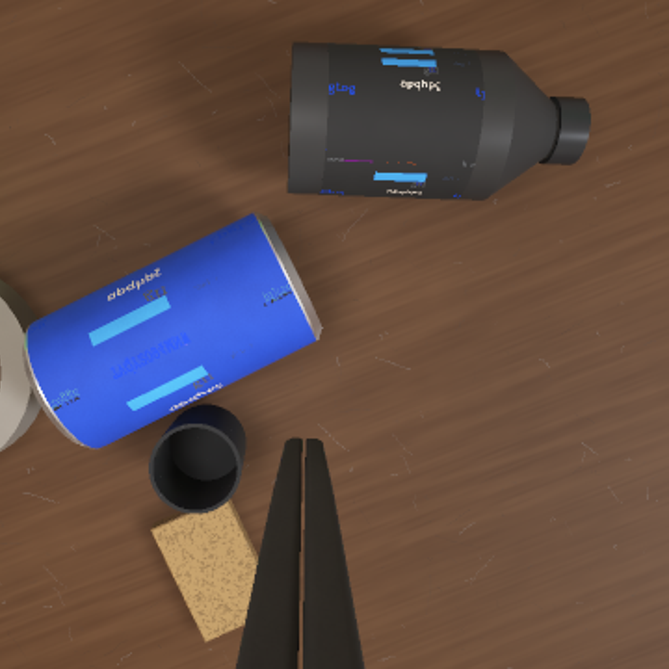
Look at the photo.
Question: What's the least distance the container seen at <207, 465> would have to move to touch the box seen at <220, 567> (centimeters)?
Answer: 0.6 centimeters

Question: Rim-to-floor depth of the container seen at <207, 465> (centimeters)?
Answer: 4.3 centimeters

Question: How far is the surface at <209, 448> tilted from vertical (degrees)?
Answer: 90°

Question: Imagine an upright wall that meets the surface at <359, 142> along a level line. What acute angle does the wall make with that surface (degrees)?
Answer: 62°

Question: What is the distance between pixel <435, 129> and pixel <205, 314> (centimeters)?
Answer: 12.2 centimeters

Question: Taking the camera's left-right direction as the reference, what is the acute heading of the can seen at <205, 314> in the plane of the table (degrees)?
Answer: 26°

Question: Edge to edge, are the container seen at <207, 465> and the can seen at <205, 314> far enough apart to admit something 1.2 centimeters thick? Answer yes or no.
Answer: no

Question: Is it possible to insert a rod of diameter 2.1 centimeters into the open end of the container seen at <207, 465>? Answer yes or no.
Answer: yes

